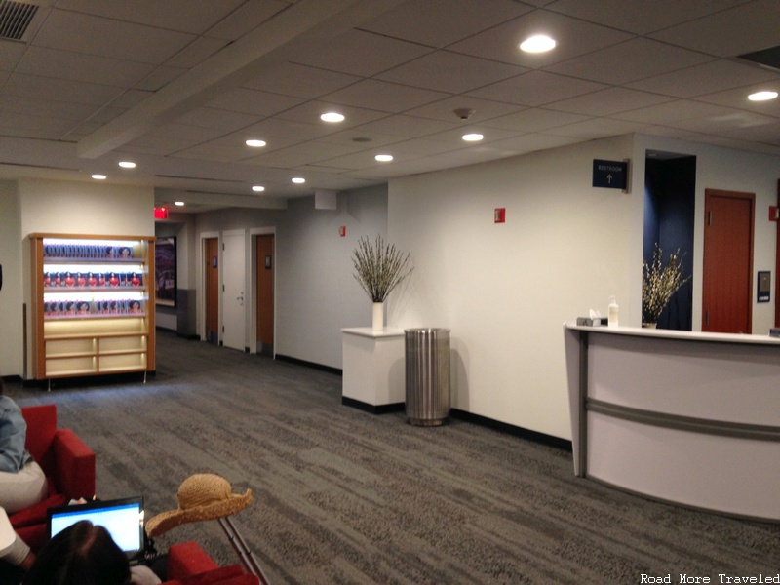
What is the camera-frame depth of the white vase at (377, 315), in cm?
712.1
